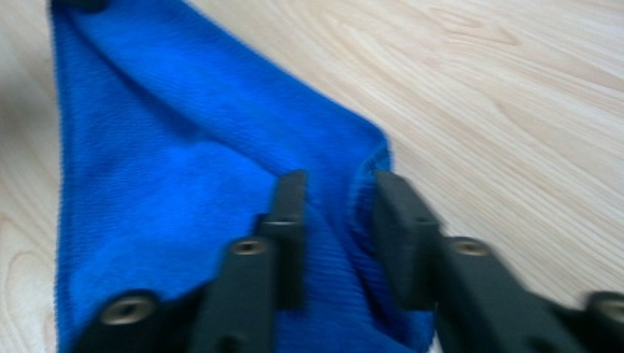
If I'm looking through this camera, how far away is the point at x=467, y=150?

Roughly 16.2 cm.

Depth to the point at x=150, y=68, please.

It's 17.6 cm away.

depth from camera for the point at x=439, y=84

The camera is 18.5 cm from the point at x=439, y=84.

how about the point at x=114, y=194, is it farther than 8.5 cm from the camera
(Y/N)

Y

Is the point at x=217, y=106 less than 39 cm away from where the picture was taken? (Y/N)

Y

